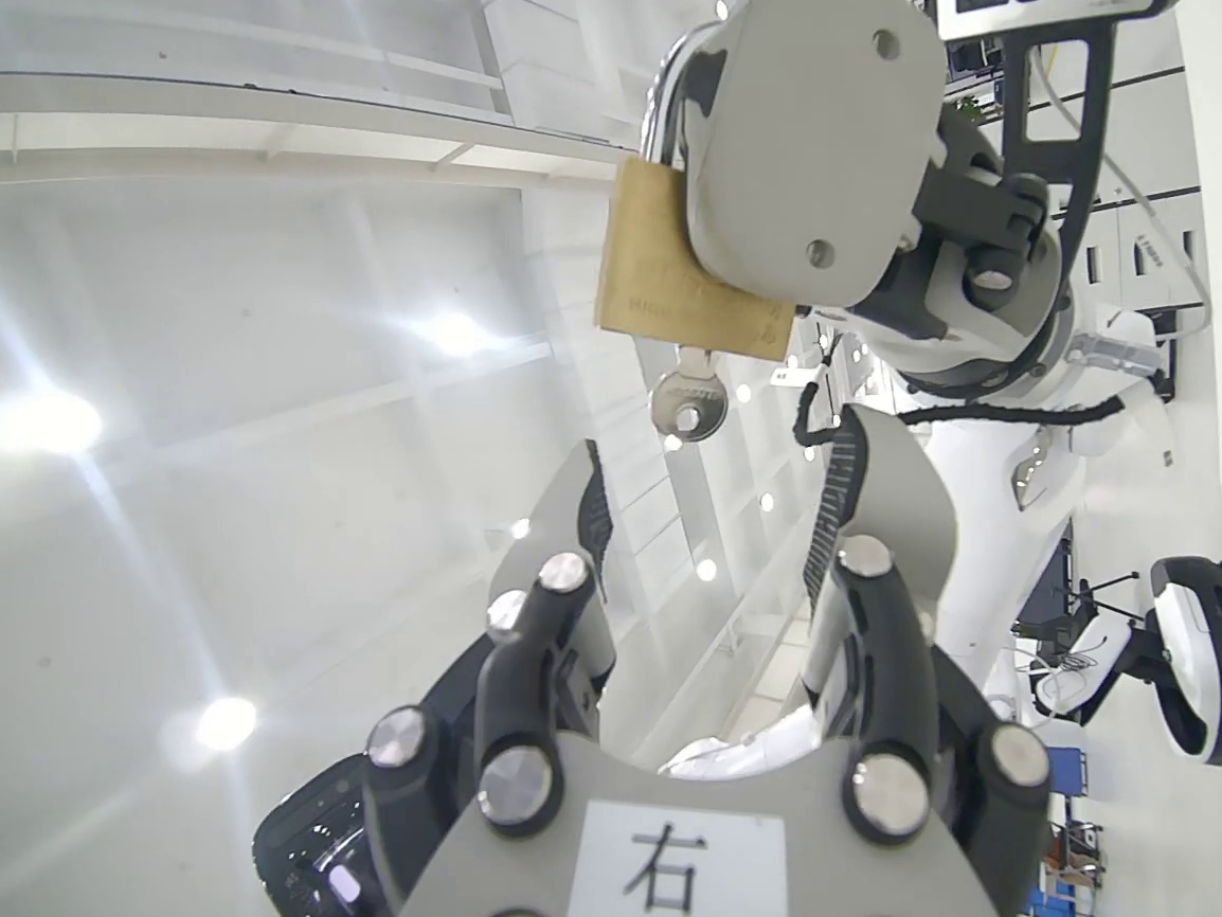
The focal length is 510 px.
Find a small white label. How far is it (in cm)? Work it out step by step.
Pixel: (656, 870)
Opposite edges: (577, 863), (787, 883)
Size in the image = √((787 - 577)² + (883 - 863)²) = 211 px
Actual size ≈ 2.4 cm
Distance from the camera = focal length × actual size / size in the image = 510 × 2.4 / 211 = 5.8 cm
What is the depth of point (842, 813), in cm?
6.1
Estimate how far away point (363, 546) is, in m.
2.946
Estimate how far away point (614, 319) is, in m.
0.126
